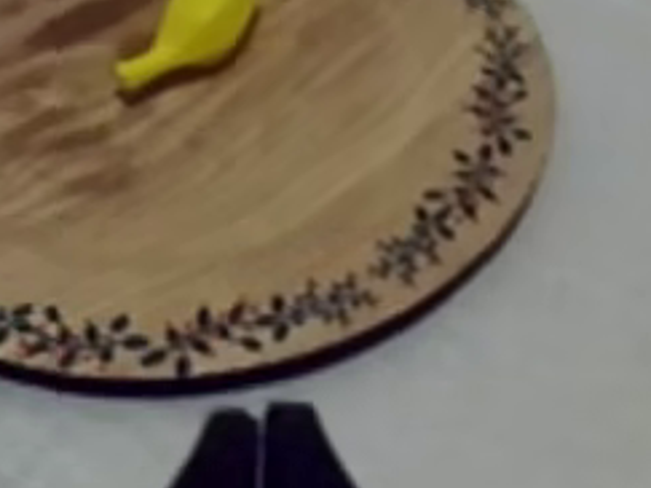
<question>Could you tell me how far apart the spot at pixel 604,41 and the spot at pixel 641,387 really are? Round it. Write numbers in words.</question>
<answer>Eighteen centimetres.</answer>
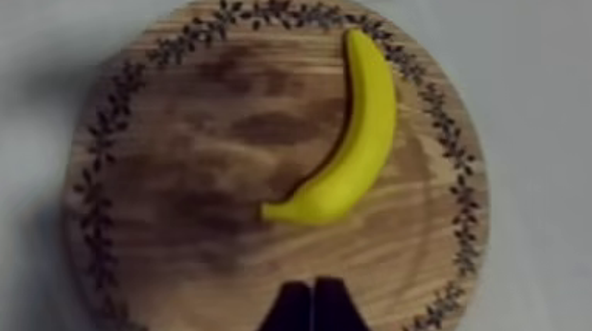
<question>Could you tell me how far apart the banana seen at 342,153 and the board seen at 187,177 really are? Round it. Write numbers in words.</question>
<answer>Ten centimetres.</answer>
